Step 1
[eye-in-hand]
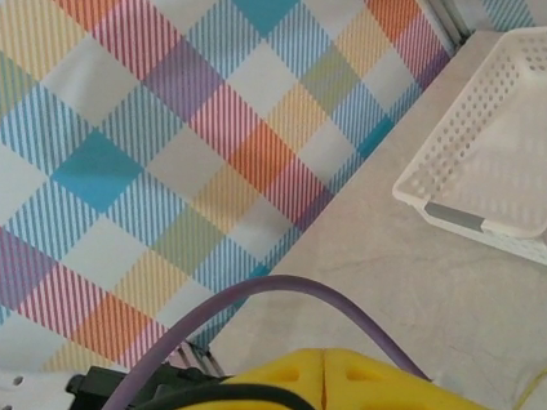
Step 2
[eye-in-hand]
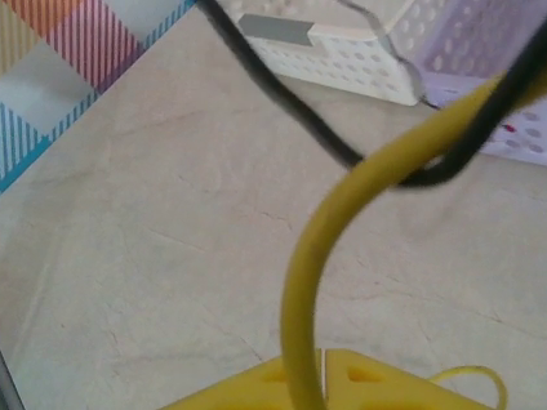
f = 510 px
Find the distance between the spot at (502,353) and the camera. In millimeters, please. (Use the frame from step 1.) 497 mm.
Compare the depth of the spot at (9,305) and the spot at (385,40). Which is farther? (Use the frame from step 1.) The spot at (385,40).
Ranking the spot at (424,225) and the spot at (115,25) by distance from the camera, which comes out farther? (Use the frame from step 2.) The spot at (115,25).
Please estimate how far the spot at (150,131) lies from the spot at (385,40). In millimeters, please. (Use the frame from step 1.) 429 mm.
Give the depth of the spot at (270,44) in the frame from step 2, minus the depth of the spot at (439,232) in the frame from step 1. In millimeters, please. -229 mm.
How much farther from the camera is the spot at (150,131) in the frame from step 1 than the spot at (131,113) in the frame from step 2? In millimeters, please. 157 mm.
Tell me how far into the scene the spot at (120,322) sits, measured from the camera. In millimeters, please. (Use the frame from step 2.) 406 mm.
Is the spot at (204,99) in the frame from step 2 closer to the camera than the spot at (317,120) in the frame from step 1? Yep.
